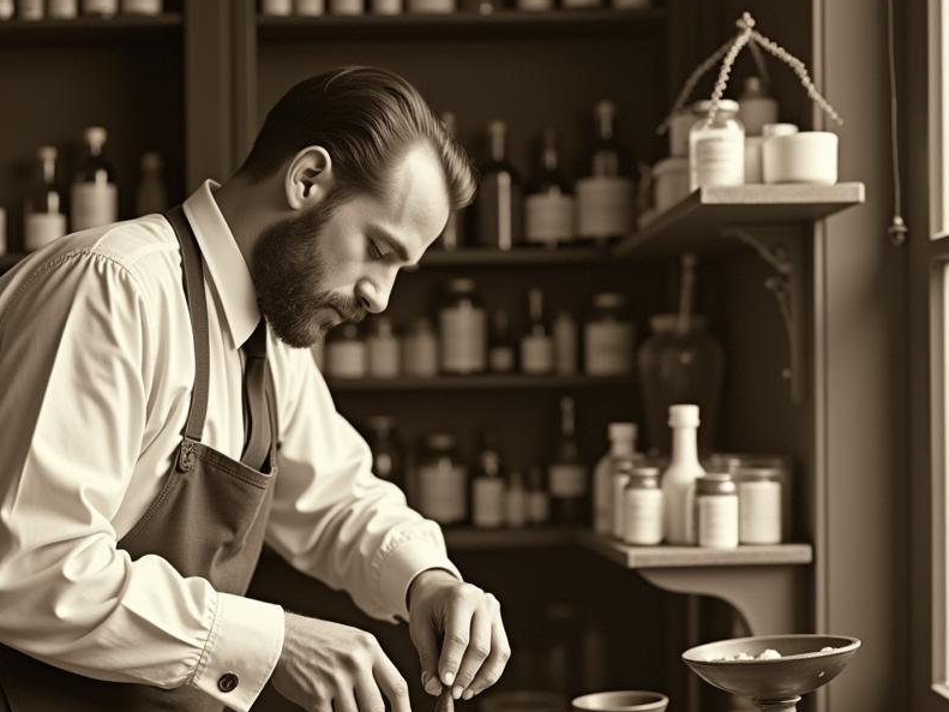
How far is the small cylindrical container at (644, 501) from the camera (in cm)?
235.2
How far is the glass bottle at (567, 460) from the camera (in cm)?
311.9
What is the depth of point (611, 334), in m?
3.064
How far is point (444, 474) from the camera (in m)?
3.098
